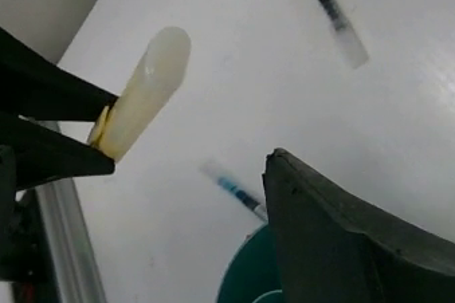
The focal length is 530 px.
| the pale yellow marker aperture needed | 1.6 cm |
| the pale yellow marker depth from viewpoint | 18.6 cm |
